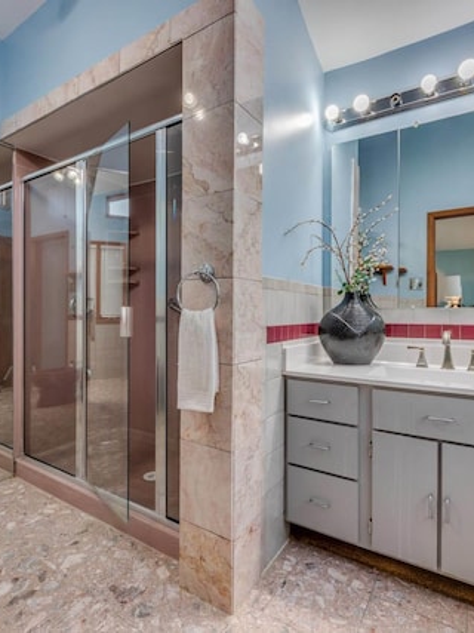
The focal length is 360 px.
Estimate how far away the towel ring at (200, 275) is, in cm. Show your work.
Edge pixels: (169, 299), (220, 299)
Physical span ~ 18.9 cm
Span in the image = 220 - 169 = 51 px
Depth = focal length * physical span / span in the image = 360 * 18.9 / 51 = 133.4 cm
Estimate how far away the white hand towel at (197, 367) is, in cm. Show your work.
Edge pixels: (198, 310), (197, 412)
Physical span ~ 37.3 cm
Span in the image = sqrt((198 - 197)**2 + (412 - 310)**2) = 102 px
Depth = focal length * physical span / span in the image = 360 * 37.3 / 102 = 131.6 cm
